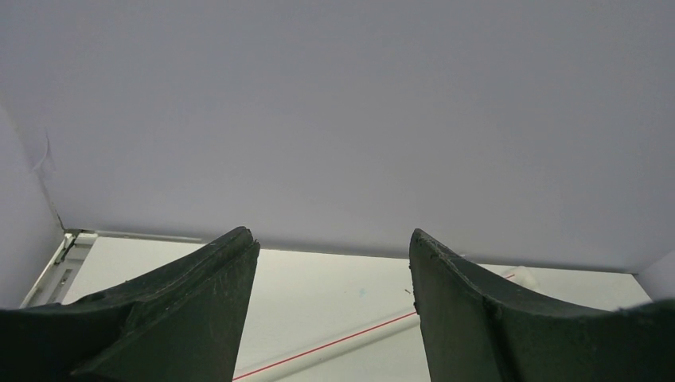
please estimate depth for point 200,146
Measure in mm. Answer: Its depth is about 471 millimeters.
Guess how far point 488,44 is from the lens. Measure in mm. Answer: 401 millimeters from the camera.
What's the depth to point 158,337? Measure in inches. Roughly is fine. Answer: Roughly 3 inches from the viewpoint.
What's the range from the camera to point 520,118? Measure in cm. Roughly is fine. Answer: Around 48 centimeters.
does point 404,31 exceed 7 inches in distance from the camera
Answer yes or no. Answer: yes
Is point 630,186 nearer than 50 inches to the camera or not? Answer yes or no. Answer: yes
